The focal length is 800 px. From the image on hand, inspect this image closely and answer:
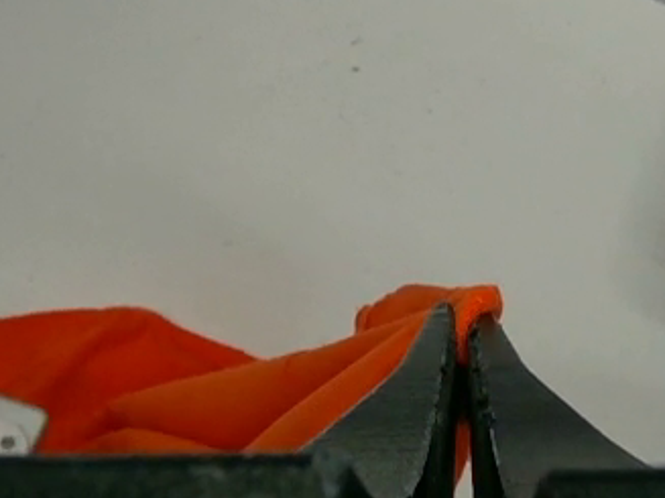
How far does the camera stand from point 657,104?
676 millimetres

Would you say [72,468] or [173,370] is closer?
[72,468]

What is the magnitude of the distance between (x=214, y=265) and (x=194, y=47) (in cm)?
18.7

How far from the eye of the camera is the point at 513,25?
2.282 feet

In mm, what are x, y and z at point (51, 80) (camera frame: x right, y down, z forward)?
(-211, -130, 649)

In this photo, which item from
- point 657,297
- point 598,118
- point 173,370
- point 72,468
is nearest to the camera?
point 72,468

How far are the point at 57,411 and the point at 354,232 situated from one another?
23.2 cm

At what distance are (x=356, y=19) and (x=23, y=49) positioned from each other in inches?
10.33

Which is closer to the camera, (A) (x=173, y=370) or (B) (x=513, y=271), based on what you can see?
(A) (x=173, y=370)

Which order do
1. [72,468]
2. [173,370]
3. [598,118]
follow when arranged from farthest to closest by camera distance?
[598,118] → [173,370] → [72,468]

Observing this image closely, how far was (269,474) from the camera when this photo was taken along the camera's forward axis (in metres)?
0.04

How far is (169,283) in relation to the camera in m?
0.60

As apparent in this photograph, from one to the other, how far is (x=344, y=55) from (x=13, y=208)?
276 millimetres

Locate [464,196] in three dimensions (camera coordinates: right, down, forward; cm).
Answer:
(10.6, -4.2, 63.4)

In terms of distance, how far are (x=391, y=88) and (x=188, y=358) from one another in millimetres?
273

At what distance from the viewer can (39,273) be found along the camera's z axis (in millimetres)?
595

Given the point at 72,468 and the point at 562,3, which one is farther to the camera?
the point at 562,3

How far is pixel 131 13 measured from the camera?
674 millimetres

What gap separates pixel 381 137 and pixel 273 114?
3.43 inches

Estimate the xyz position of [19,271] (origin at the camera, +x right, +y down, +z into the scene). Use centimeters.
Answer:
(-21.2, 1.4, 59.5)

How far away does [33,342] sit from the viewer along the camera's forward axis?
1.837 ft

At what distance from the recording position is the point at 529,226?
0.63m

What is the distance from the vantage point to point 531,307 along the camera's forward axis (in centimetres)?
60.4
